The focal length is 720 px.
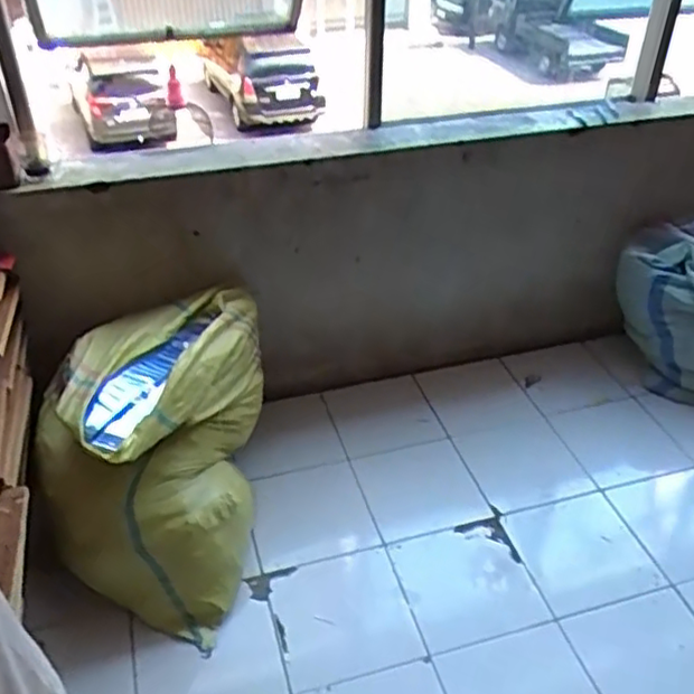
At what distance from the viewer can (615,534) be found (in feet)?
5.71

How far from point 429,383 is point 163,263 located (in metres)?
0.83

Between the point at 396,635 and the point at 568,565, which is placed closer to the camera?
the point at 396,635

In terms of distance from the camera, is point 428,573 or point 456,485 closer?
point 428,573

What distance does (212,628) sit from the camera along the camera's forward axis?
1.51m

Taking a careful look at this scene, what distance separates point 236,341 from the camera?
5.256 ft

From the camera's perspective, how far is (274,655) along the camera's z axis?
4.884ft

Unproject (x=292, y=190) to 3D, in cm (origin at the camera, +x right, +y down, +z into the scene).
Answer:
(-12.8, -36.9, 169.8)

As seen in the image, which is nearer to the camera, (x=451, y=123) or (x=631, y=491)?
(x=451, y=123)

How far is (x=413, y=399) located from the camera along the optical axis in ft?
6.84

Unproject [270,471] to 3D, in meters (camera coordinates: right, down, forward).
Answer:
(-0.217, 0.353, 2.033)

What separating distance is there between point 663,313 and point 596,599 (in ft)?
2.68

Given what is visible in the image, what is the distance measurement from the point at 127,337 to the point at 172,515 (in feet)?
1.39

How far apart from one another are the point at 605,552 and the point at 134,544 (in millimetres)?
1085

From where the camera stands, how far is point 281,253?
1808 mm

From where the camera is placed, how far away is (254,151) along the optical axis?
63.29 inches

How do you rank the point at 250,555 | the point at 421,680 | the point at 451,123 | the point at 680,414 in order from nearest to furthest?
the point at 421,680 → the point at 250,555 → the point at 451,123 → the point at 680,414

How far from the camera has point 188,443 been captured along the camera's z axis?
1.50 meters

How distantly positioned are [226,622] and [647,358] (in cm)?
137.1

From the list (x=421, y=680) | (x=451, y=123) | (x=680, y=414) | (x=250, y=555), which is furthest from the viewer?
(x=680, y=414)

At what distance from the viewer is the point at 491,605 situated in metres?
1.61

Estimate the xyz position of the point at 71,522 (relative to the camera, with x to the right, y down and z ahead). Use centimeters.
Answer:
(-59.5, 37.8, 154.8)

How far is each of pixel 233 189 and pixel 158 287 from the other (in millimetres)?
344
